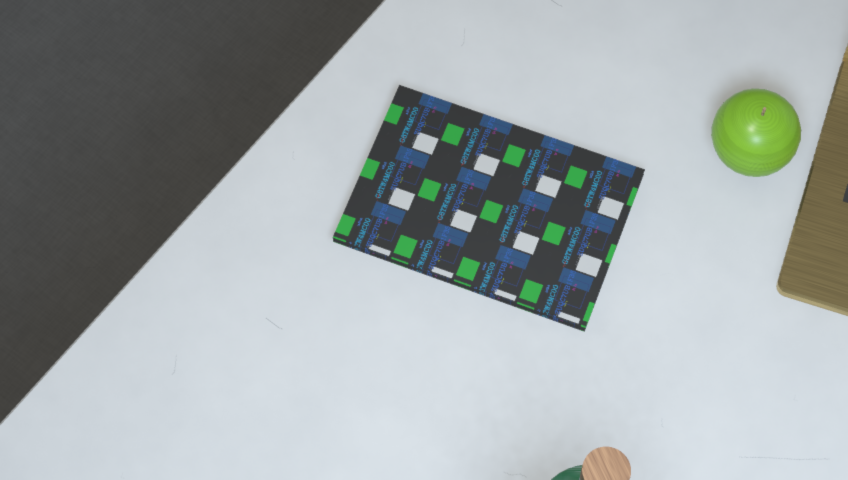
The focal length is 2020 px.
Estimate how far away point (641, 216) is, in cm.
162.5
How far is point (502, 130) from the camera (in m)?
1.643
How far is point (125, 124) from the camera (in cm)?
235.3
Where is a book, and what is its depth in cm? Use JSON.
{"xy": [490, 207], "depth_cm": 161.7}
